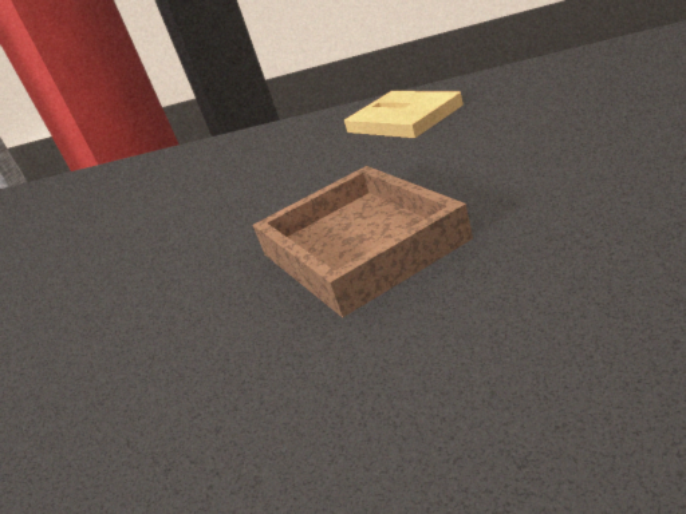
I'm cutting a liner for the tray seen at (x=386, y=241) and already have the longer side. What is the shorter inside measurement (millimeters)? 69
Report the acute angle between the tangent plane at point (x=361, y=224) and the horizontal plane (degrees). 0
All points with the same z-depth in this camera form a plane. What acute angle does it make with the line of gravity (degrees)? 30
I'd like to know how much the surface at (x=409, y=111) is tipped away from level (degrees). 3
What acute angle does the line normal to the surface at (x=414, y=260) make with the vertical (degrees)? 90
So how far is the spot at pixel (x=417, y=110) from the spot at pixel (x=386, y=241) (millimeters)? 207
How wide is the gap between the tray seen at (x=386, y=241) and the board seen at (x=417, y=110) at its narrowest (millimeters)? 86
